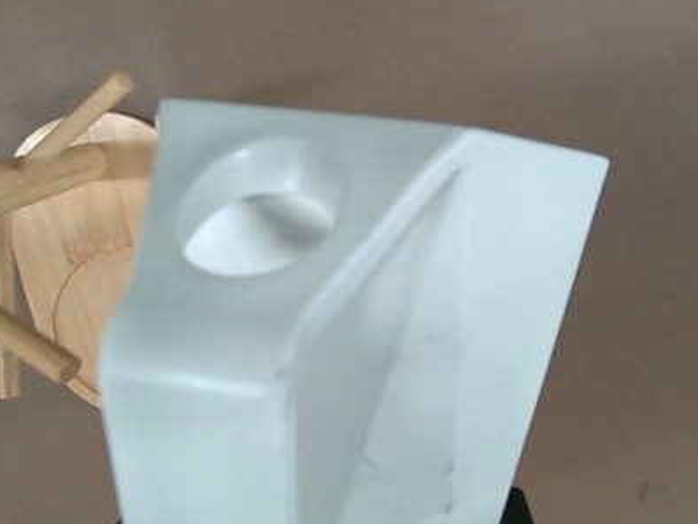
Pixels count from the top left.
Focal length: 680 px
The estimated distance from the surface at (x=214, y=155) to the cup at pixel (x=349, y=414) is 53 millimeters.
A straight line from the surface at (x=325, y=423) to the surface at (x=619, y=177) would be 426 millimeters long.
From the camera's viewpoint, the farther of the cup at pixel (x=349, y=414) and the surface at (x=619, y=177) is the surface at (x=619, y=177).
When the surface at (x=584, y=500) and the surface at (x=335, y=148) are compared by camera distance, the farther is the surface at (x=584, y=500).
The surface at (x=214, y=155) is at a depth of 107 millimeters.
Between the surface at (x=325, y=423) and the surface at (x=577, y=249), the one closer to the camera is the surface at (x=325, y=423).
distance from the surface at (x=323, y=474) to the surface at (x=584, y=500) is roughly 491 millimeters
